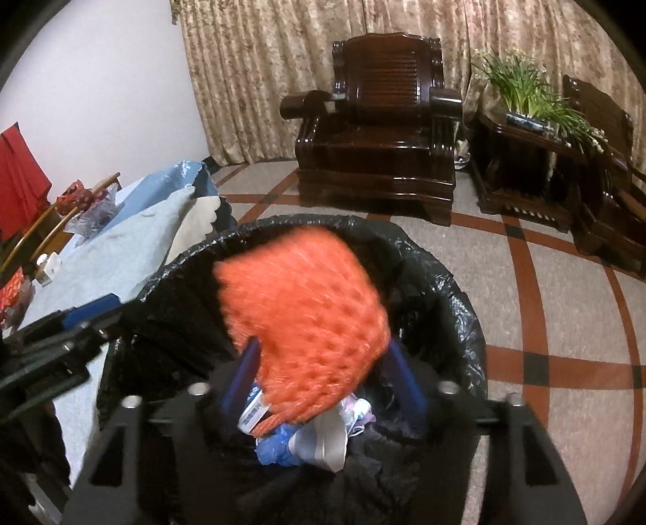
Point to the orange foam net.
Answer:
[307,330]

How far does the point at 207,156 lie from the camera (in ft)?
7.25

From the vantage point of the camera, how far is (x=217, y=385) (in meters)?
0.08

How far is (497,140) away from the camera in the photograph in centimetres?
81.9

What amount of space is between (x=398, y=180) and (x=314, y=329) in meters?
1.05

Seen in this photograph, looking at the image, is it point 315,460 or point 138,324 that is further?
point 315,460

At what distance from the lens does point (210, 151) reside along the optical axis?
7.260 ft

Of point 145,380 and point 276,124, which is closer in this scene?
point 145,380

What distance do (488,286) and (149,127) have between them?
8.526ft

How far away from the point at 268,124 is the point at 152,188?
1.55 meters

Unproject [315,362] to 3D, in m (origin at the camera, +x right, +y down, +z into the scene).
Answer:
(-0.004, 0.042, 0.116)

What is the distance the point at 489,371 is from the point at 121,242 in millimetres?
990

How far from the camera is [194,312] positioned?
0.27 meters

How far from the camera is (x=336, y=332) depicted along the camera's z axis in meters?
0.12

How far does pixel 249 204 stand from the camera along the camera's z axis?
1.49m

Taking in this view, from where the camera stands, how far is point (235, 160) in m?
2.20

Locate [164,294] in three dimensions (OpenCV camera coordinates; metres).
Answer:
(-0.181, 0.021, 0.241)

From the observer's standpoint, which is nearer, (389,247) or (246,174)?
(389,247)
